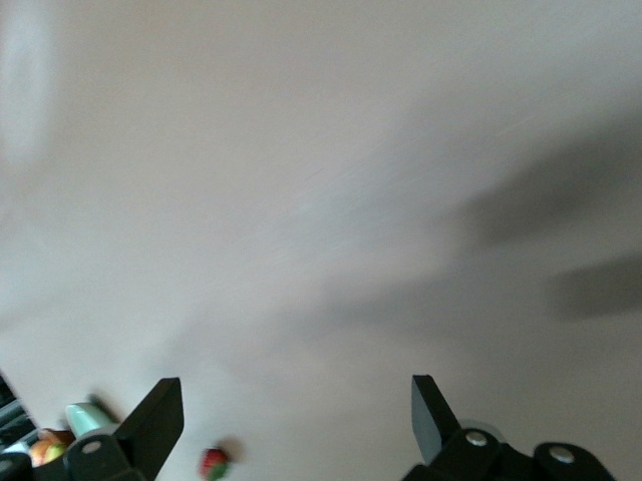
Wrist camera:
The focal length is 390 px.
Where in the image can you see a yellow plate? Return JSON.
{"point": null}
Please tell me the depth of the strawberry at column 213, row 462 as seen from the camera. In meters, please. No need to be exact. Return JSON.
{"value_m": 0.41}
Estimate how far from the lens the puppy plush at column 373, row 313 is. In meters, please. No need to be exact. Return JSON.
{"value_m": null}
